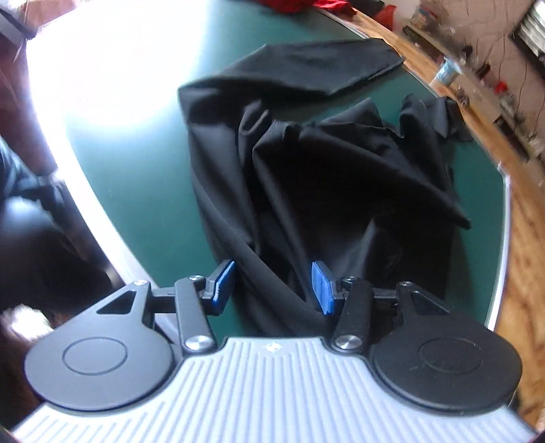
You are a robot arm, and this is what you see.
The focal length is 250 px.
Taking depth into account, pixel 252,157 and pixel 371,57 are 33.1cm apart.
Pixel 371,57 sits 34.4cm from the camera.
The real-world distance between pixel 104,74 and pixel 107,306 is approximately 27.1cm.
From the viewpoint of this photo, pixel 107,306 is 6.6cm away.
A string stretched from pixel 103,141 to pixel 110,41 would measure 20.1cm.
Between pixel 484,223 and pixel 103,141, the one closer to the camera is pixel 103,141.
